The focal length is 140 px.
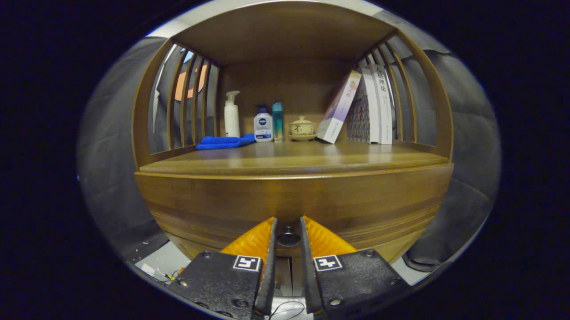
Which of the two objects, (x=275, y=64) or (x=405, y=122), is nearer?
(x=405, y=122)

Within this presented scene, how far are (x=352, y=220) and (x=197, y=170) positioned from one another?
18.9cm

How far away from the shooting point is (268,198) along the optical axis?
0.440ft

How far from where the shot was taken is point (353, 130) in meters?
0.405

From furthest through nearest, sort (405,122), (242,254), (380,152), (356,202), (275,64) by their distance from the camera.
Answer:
(275,64) → (405,122) → (380,152) → (356,202) → (242,254)

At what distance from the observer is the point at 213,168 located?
0.462ft

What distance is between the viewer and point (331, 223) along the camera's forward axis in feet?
0.454

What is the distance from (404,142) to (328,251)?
0.330m

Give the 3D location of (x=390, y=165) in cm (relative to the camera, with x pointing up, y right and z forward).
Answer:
(-0.4, 11.4, 13.0)

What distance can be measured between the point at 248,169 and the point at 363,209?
133 mm

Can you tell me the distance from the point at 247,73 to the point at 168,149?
39.7 centimetres

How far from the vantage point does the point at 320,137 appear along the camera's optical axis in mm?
367

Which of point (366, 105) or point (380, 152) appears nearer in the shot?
point (380, 152)

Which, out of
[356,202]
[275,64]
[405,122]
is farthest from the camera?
[275,64]

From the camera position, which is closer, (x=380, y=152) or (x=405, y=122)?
(x=380, y=152)

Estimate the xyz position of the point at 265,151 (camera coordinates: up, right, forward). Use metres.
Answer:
(0.020, -0.041, 0.248)

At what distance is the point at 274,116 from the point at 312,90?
0.174 m

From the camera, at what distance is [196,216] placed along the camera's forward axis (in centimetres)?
14.2

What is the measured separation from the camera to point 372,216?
0.135 metres

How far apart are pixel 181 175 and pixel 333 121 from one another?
1.045 feet

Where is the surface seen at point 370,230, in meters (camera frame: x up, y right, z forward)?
(-0.101, 0.104, 0.140)

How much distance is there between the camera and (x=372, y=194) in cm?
13.0

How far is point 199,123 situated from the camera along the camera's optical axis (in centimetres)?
34.4
